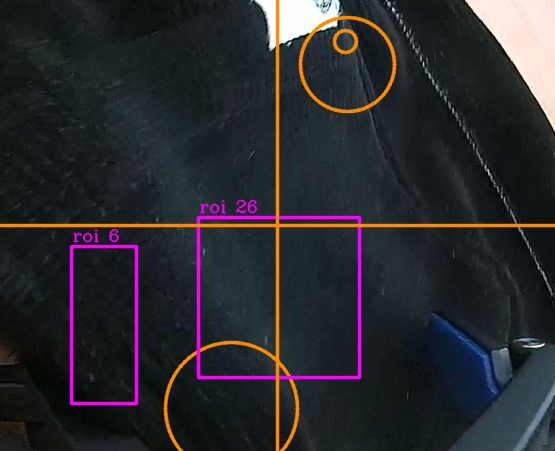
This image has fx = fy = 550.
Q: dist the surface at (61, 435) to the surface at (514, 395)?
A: 7.0 cm.
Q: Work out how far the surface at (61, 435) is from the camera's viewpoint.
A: 7.3 cm.
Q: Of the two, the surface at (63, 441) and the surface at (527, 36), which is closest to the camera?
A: The surface at (63, 441).
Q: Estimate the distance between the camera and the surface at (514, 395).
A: 8.0 cm.
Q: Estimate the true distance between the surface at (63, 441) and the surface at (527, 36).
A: 50.2 cm.
